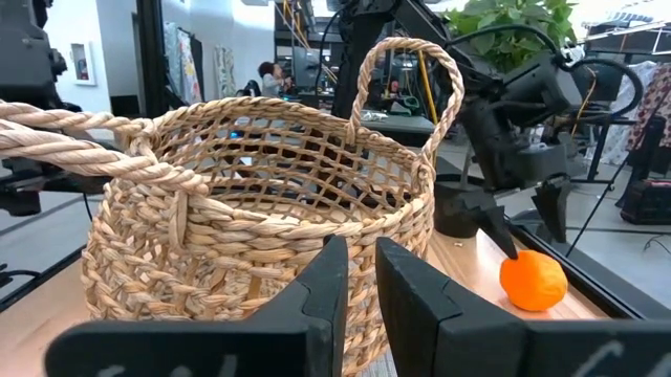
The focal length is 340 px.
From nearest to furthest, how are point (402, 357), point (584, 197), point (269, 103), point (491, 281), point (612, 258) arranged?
point (402, 357) → point (269, 103) → point (491, 281) → point (612, 258) → point (584, 197)

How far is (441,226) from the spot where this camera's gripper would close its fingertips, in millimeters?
571

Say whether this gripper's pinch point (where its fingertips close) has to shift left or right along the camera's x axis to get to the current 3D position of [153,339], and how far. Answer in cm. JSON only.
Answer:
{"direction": "left", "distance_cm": 2.9}

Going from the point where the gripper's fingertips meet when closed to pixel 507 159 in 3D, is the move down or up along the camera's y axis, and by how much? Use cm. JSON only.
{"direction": "up", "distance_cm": 5.7}

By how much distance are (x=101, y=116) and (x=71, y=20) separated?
5457 mm

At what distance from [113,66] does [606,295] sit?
554.5cm

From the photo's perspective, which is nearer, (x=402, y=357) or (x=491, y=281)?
(x=402, y=357)

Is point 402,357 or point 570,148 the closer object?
point 402,357

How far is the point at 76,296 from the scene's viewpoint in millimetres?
396

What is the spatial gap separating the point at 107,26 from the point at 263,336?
222.50 inches

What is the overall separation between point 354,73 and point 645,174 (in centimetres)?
427.7

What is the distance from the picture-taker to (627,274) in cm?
228.2

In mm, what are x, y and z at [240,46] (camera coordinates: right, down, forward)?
(-1400, -2134, 5013)

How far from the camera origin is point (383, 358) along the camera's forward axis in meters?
0.331

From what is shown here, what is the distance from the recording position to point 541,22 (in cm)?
48.4

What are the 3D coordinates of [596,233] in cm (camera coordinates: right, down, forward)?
(229.5, 37.3, 296.3)

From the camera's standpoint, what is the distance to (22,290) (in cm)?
40.1

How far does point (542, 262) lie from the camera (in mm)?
430

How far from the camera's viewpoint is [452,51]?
48.1cm

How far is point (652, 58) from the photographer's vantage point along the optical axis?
4259 millimetres

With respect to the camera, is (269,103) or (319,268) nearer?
(319,268)

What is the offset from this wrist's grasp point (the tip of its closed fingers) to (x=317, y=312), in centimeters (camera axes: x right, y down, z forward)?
(-1.4, 0.3, -4.9)

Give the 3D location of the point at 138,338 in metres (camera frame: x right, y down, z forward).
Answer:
(-0.020, 0.015, 0.035)

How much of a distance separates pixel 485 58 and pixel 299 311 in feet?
1.848

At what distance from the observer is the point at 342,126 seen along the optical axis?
1.382ft

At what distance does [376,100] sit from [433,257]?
3.568 feet

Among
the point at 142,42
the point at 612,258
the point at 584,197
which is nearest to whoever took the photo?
the point at 142,42
